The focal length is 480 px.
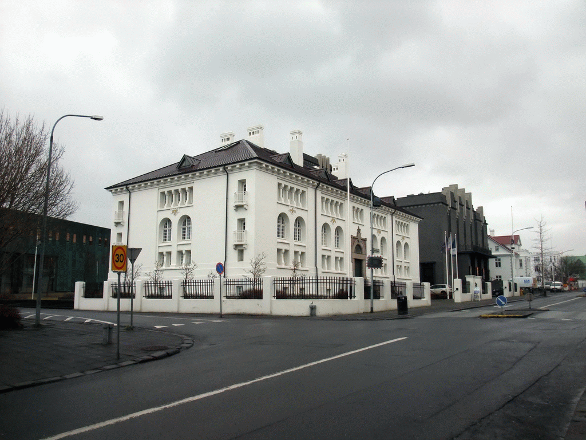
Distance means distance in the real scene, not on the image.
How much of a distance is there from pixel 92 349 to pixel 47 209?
8.55 m

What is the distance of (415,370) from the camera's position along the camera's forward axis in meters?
8.67

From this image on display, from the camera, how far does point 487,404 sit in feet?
20.8

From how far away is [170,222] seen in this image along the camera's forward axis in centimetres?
4525

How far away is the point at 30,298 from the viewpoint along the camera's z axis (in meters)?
64.1

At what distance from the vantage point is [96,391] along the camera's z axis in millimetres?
7871

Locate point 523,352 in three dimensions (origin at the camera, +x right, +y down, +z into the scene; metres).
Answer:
(5.07, 2.90, 10.62)

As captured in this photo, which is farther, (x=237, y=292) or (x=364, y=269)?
(x=364, y=269)

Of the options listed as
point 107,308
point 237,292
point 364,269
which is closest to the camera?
point 237,292

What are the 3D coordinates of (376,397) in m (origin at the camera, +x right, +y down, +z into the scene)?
(1.15, 2.45, 6.67)

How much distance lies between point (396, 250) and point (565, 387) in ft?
177

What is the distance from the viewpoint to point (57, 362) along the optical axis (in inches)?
415

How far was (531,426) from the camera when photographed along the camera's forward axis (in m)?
5.48

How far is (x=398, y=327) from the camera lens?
56.6ft

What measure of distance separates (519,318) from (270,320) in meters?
10.9

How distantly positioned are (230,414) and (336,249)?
4276cm

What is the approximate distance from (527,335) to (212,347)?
8.83 metres

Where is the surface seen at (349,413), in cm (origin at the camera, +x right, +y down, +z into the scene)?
(69, 236, 590)

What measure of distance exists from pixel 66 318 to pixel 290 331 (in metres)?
13.5

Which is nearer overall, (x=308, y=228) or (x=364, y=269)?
(x=308, y=228)

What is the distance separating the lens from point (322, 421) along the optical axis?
5.60 metres

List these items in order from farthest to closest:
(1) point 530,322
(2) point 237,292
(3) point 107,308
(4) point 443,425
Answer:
(3) point 107,308
(2) point 237,292
(1) point 530,322
(4) point 443,425

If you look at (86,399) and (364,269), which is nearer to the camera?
(86,399)
